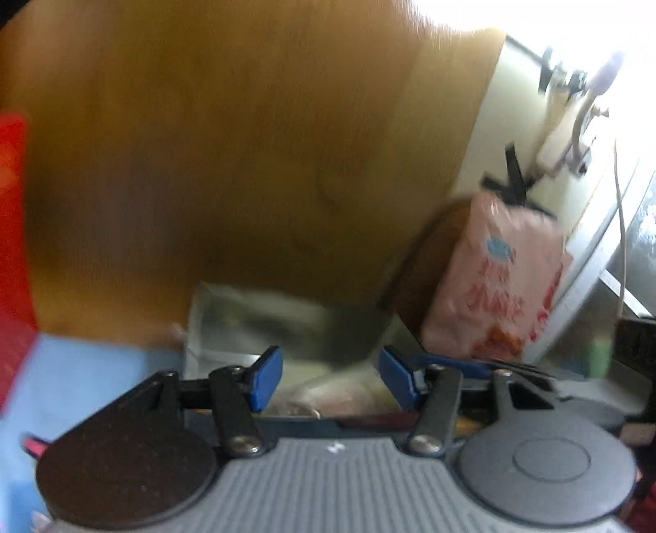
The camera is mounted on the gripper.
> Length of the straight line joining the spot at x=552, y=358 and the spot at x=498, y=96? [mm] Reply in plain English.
About 543 mm, straight-line.
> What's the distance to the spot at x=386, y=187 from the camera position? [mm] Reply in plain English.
250 mm, roughly.
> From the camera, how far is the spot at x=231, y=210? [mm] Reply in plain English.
224 mm from the camera.
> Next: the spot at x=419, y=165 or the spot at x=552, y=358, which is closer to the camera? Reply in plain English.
The spot at x=419, y=165 is closer.
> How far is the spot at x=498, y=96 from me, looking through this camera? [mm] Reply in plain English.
The camera is 245 mm from the spot at x=498, y=96.
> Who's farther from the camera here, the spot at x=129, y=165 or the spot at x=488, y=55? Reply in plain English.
The spot at x=488, y=55 lies farther out.
